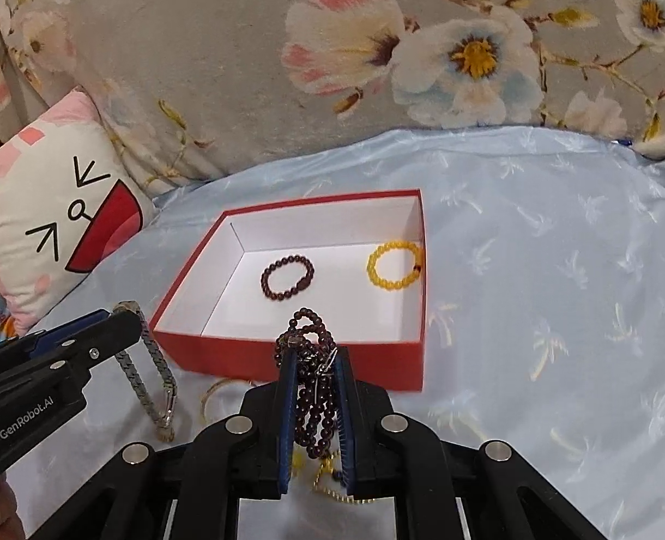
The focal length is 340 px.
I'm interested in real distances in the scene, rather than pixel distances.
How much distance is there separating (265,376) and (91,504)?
0.23m

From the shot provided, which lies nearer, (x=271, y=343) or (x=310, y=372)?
(x=310, y=372)

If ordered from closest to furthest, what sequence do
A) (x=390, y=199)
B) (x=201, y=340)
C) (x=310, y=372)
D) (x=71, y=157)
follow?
1. (x=310, y=372)
2. (x=201, y=340)
3. (x=390, y=199)
4. (x=71, y=157)

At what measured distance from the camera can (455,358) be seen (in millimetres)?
248

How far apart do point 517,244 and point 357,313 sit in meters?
0.18

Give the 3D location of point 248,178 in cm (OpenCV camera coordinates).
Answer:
(-13.9, -15.5, 54.2)

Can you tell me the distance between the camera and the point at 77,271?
47.2cm

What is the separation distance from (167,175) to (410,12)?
532mm

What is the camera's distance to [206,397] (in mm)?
270

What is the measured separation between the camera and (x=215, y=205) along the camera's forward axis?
0.51 m

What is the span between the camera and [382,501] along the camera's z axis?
0.591 feet

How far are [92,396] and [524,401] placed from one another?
1.378 ft

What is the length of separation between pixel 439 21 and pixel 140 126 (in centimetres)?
53.2

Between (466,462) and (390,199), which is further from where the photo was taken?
(390,199)

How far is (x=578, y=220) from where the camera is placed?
31.3cm

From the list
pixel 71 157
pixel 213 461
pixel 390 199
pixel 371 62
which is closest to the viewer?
pixel 213 461

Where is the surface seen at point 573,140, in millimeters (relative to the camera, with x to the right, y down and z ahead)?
(373, -199, 395)

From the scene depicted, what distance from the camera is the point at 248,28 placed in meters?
0.36

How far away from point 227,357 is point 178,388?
0.267 feet

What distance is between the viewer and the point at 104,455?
232mm

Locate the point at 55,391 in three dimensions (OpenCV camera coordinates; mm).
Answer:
(-89, 39, 77)

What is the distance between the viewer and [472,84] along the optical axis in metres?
0.40

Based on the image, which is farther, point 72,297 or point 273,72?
point 72,297
